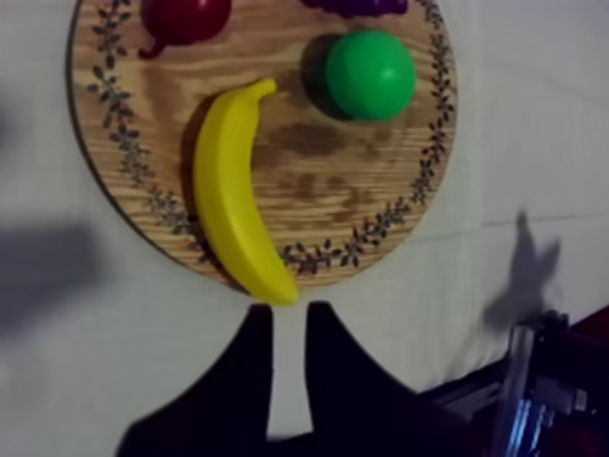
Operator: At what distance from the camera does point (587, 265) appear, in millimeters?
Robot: 605 millimeters.
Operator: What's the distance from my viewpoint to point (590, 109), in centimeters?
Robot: 59.5 centimeters.
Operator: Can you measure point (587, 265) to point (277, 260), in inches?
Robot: 20.9 inches.
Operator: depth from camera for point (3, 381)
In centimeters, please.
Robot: 25.4 centimeters.
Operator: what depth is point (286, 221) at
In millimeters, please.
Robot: 340 millimeters.
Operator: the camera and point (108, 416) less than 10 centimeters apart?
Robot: No.
